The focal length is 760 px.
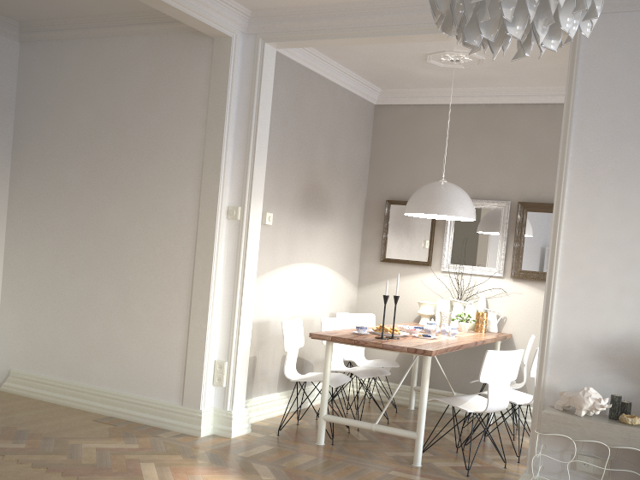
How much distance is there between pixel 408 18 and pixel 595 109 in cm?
123

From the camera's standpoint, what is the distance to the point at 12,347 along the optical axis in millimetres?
5822

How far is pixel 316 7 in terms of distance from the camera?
4774 mm

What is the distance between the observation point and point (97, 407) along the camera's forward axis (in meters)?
5.34

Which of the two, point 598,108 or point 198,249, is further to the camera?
point 198,249

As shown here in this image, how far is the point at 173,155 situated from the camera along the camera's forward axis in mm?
5192

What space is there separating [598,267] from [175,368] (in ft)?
9.11

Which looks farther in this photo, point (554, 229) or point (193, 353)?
point (193, 353)

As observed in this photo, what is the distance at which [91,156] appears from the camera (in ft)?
18.2

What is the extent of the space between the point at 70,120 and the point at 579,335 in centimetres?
387

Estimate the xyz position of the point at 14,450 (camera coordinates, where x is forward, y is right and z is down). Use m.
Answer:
(4.26, -1.73, 1.19)

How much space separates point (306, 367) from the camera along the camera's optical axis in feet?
20.4

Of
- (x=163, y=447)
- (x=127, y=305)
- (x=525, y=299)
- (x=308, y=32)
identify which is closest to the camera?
(x=163, y=447)

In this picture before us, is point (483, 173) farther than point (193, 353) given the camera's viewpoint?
Yes

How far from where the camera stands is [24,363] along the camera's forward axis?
5753mm

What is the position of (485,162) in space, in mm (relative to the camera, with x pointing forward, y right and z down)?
(6488, 1411, -653)

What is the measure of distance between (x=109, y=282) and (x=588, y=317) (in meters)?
3.24

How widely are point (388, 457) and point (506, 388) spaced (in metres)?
0.88

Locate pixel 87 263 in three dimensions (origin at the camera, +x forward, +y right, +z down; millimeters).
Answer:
(5506, -1676, 169)

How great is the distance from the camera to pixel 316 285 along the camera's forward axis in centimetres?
626

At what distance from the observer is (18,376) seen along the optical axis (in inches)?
226

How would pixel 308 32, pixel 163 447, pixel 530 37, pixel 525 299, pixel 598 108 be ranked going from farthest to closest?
pixel 525 299 > pixel 308 32 > pixel 163 447 > pixel 598 108 > pixel 530 37

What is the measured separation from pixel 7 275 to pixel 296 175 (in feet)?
7.74
